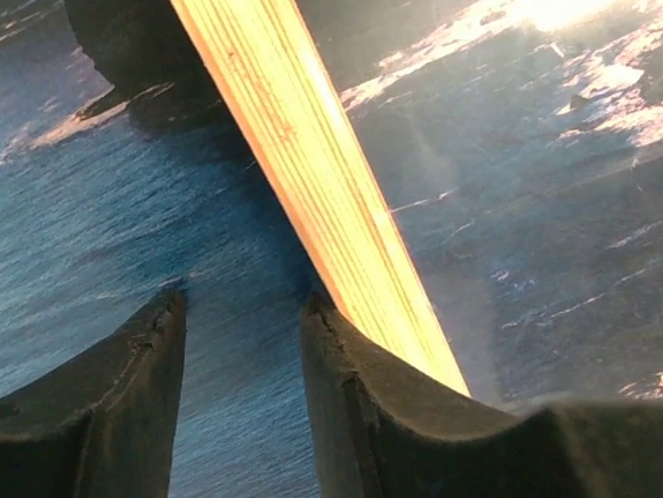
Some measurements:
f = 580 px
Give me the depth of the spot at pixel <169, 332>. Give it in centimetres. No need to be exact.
11 cm
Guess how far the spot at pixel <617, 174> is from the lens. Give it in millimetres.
151 mm
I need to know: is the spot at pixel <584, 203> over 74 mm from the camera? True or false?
True
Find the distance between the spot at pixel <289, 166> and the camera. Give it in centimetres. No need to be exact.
12 cm
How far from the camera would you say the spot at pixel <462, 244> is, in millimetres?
153 mm
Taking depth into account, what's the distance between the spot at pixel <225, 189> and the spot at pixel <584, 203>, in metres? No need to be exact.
0.09 m
